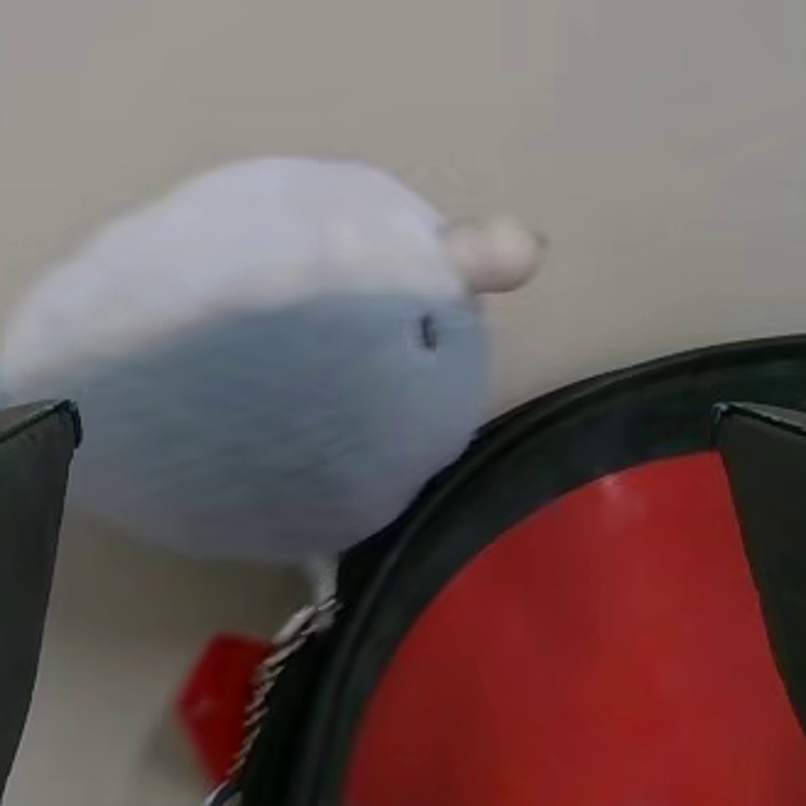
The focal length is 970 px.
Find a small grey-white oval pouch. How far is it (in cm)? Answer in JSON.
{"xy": [258, 349], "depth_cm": 14.4}
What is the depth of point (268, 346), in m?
0.14
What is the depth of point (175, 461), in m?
0.15
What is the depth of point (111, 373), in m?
0.15
